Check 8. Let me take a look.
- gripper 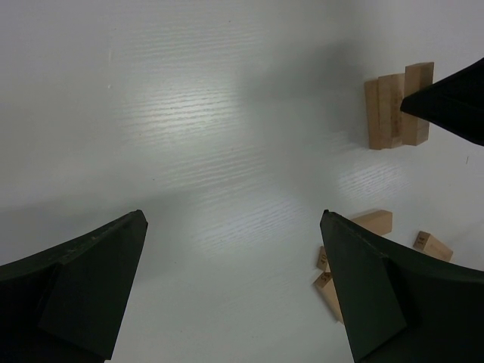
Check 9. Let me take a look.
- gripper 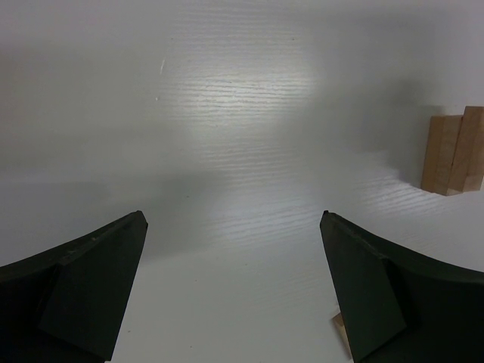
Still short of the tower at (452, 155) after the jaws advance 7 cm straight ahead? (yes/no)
yes

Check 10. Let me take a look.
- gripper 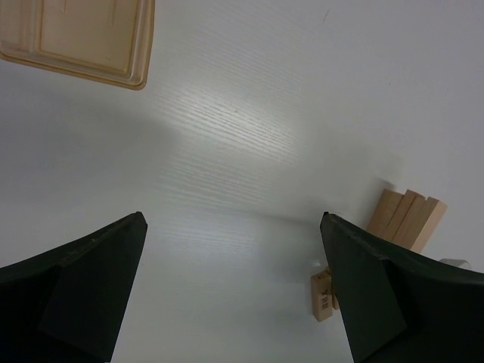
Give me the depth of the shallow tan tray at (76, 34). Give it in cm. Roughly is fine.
22

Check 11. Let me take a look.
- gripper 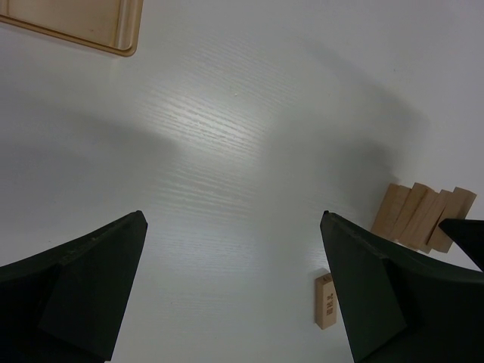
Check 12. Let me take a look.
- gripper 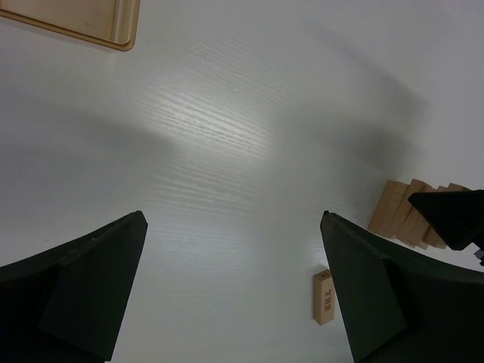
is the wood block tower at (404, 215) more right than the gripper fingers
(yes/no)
yes

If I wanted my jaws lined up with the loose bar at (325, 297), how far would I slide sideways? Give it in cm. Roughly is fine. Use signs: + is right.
+11

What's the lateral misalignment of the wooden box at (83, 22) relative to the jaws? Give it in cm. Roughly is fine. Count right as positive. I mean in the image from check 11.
-10

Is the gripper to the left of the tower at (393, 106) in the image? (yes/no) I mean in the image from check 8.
yes

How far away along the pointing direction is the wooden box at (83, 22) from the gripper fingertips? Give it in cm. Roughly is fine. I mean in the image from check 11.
13

